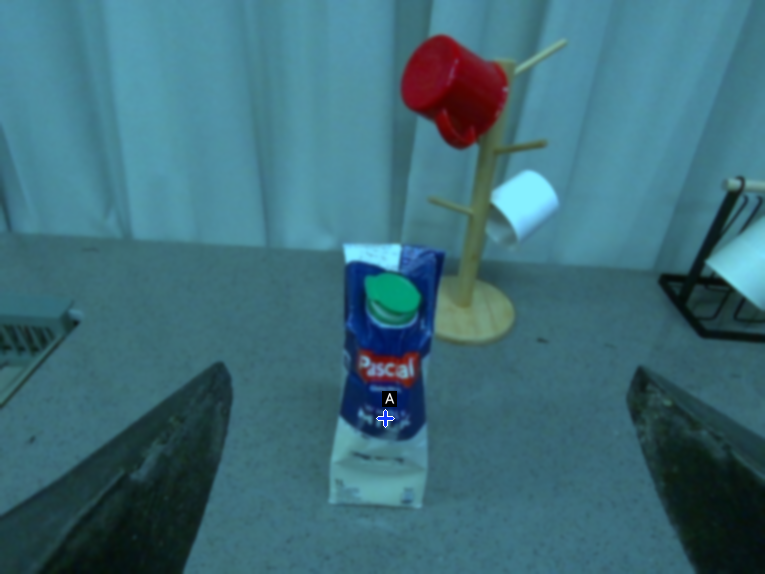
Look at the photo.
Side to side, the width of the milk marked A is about 0.050 m.
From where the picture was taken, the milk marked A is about 0.289 m away.
